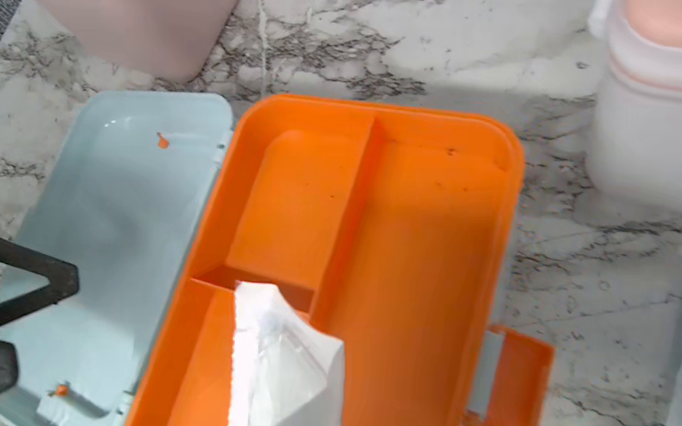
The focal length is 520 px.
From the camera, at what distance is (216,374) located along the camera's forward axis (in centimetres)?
27.1

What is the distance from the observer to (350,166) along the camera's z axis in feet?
0.982

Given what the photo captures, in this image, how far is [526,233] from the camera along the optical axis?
0.366 metres

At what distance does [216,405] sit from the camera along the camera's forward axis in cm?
26.4

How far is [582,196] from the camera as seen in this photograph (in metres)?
0.365

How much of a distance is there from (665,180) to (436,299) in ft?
0.507

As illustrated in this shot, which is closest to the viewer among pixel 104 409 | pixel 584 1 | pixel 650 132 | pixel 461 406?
pixel 461 406

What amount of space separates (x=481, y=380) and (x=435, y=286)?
0.055m

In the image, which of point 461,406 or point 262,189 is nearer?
point 461,406

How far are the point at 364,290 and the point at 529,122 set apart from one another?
208 mm

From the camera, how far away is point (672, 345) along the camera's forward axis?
1.023 feet

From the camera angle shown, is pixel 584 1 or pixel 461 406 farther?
pixel 584 1

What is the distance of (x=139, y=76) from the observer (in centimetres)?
55.7

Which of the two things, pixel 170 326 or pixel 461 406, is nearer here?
pixel 461 406

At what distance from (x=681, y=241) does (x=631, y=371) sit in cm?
8.6

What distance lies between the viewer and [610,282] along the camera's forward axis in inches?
13.27

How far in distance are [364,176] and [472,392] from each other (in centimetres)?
11.9

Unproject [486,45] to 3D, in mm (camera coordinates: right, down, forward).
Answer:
(117, -125, 438)

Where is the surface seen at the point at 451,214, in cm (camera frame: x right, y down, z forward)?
(5.6, 0.2, 27.2)

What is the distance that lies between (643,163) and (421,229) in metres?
0.131

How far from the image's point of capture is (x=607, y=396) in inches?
12.24

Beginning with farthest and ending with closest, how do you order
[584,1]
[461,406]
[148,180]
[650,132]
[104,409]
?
[584,1] → [148,180] → [104,409] → [650,132] → [461,406]

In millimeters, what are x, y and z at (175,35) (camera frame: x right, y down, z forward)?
(-149, -144, 469)
